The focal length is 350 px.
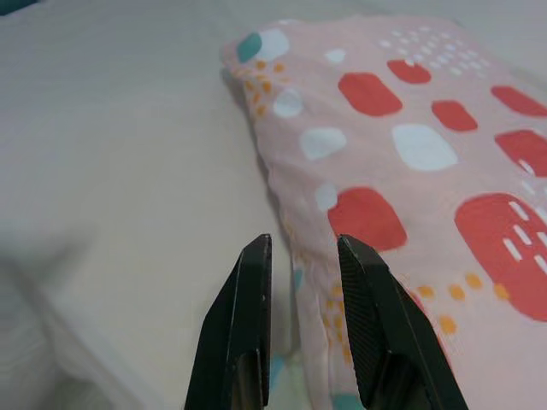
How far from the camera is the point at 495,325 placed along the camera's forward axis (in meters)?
0.202

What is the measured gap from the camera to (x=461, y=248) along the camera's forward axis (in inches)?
9.08

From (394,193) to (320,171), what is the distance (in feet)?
0.219

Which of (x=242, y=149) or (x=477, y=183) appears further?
(x=242, y=149)

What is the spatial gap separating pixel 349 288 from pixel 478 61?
15.96 inches

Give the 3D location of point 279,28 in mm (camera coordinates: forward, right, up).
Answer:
(450, 9, 222)

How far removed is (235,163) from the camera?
1.503 feet

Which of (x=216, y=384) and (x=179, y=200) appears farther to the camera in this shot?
(x=179, y=200)

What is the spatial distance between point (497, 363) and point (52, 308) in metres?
0.393

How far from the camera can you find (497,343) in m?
0.197

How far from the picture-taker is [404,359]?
0.068 m

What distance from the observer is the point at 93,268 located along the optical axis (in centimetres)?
38.1

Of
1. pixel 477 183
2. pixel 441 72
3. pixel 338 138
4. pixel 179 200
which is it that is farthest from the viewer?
pixel 179 200

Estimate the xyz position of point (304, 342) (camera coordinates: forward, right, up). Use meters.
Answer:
(0.276, 0.025, -0.112)

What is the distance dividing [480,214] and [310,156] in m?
0.142

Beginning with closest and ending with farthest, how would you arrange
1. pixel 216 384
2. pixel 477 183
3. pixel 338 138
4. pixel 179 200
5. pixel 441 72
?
pixel 216 384
pixel 477 183
pixel 338 138
pixel 441 72
pixel 179 200

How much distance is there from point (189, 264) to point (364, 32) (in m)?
0.339

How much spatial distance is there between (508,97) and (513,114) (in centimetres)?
3.4

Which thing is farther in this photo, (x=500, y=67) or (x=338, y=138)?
(x=500, y=67)

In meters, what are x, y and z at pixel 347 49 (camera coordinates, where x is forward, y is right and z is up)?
(0.392, 0.083, 0.169)

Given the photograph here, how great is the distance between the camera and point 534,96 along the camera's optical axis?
36.2 centimetres

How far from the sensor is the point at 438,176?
26.8cm

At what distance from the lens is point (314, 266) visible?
0.926ft
